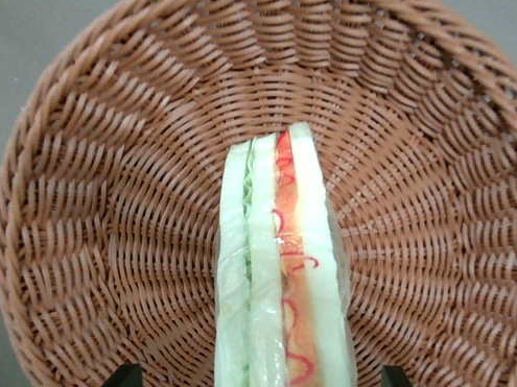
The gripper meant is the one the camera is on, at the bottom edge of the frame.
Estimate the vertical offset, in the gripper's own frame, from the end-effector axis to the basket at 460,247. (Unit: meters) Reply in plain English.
To line the gripper up with the basket at 460,247 in its own frame, it must move 0.035 m up.

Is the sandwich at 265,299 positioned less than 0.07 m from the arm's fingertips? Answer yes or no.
Yes.

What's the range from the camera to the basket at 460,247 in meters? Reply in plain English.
From the viewpoint of this photo, the basket at 460,247 is 0.242 m away.

